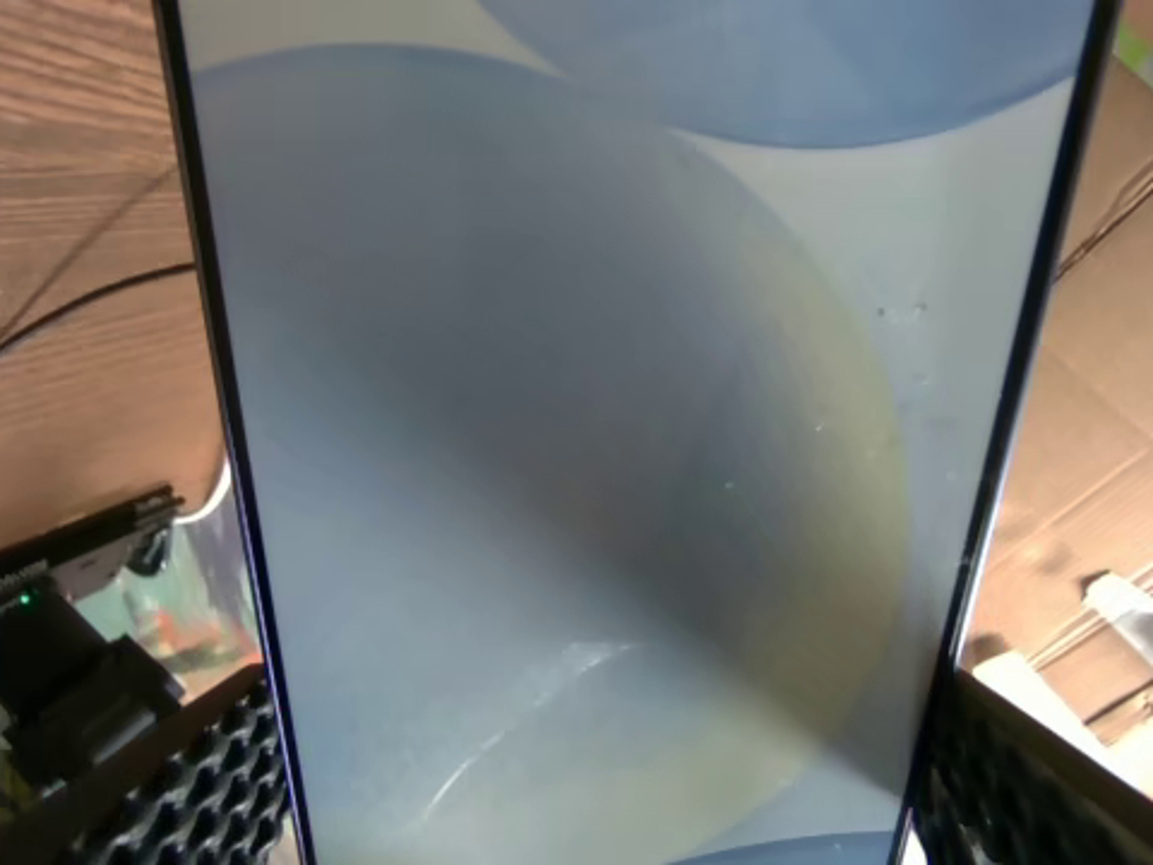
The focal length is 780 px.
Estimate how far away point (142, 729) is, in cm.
45.0
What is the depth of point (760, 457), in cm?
7.4
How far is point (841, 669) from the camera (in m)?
0.081
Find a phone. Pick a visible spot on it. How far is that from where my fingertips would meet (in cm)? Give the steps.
Where the fingertips would meet: at (575, 710), depth ≈ 9.5 cm
Phone: at (625, 241), depth ≈ 6.7 cm
Forward = object depth - fingertip depth = 6.7 - 9.5 = -2.8 cm
Right of the fingertips ≈ 0.5 cm
Down from the fingertips ≈ -5.0 cm
Total distance = √(forward² + right² + down²) = √((-2.8)² + 0.5² + (-5.0)²) = 5.8 cm
